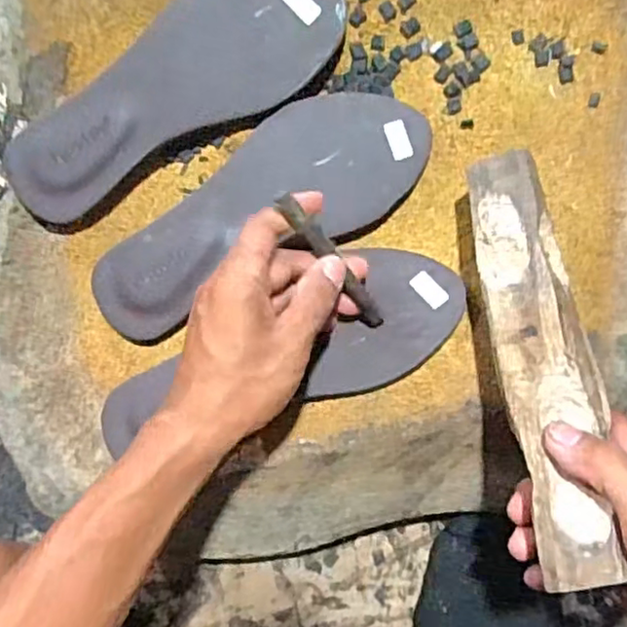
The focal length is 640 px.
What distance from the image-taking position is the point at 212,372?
32.5cm

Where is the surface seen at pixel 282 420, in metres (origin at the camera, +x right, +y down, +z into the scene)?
(-0.020, 0.069, 0.414)

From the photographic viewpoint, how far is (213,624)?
1.589ft

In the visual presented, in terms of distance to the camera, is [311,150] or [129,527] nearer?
[129,527]

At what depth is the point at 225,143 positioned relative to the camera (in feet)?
1.45

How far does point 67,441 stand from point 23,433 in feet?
0.09

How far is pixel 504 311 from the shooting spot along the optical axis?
35.9 centimetres

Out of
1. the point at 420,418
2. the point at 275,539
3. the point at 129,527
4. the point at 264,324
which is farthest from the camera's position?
the point at 275,539

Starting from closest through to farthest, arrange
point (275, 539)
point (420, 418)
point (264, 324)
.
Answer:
point (264, 324), point (420, 418), point (275, 539)

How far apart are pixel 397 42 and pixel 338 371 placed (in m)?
0.23

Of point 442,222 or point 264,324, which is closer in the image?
point 264,324

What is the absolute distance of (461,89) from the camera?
0.43 metres

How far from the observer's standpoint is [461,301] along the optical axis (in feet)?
1.33

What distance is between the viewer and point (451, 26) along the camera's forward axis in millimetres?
424

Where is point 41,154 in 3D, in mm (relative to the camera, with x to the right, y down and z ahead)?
(-176, -103, 414)

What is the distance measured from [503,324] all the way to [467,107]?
0.16 meters

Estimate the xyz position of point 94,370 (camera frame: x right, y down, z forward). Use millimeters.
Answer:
(-148, 39, 434)

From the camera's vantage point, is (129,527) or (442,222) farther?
(442,222)

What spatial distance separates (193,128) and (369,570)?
0.34 metres

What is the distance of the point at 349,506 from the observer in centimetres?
43.1

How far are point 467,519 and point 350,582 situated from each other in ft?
0.33

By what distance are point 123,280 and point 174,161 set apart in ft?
0.30

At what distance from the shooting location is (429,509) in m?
0.44
